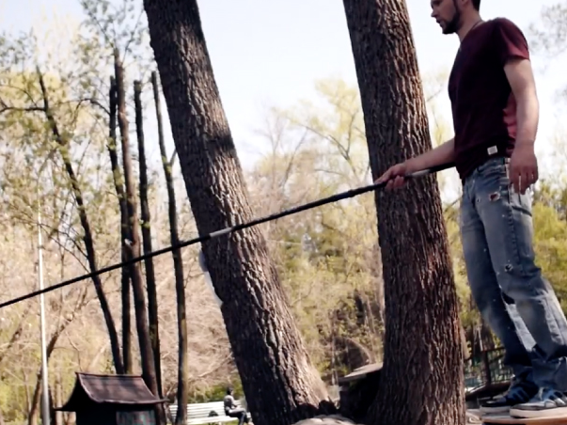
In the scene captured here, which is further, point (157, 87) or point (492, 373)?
point (157, 87)

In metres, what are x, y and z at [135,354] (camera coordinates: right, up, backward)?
(-4.83, -4.66, -27.69)

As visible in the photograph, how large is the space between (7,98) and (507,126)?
15811 millimetres

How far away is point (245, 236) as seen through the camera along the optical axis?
5.48m

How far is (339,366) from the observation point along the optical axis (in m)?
32.1

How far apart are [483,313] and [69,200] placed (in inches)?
576

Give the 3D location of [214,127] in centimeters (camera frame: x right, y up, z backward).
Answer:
(-45, 56, -561)

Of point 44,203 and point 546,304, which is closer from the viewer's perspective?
point 546,304

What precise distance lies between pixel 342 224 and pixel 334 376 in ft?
23.4

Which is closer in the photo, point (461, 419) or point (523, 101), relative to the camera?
point (523, 101)

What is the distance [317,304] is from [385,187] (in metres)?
25.2

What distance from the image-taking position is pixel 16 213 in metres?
17.3

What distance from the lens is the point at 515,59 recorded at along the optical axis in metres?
2.92

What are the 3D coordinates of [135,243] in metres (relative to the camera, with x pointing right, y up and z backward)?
(-2.68, -0.57, -15.39)

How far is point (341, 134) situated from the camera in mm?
26648

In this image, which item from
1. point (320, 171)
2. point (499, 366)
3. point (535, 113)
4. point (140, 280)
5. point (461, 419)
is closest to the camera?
point (535, 113)

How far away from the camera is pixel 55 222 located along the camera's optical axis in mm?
17717

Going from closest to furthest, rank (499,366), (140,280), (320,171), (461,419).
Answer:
(461,419), (499,366), (140,280), (320,171)

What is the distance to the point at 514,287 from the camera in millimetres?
2872

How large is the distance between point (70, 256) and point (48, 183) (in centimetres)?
586

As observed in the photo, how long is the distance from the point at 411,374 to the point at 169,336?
2142 centimetres

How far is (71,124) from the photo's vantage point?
644 inches

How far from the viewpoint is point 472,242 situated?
10.2ft
